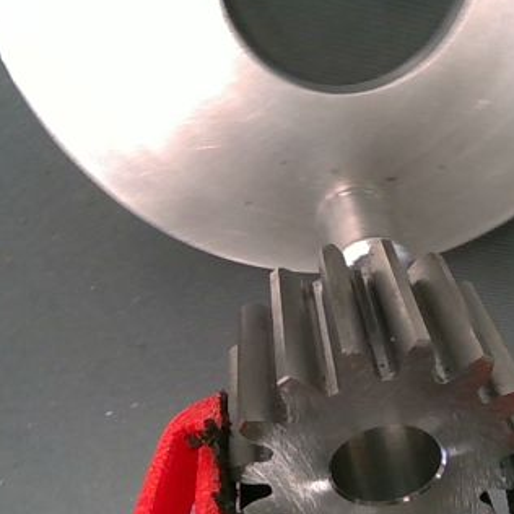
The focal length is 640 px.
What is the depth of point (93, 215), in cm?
14.5
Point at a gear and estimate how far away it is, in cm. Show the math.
Pixel: (381, 413)
Edges: (233, 435), (512, 360)
Size in the image = √((512 - 233)² + (435 - 360)²) = 289 px
Physical size ≈ 3.6 cm
Depth = focal length × physical size / size in the image = 640 × 3.6 / 289 = 8.0 cm
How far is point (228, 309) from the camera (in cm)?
16.2
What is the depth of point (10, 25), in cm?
11.7
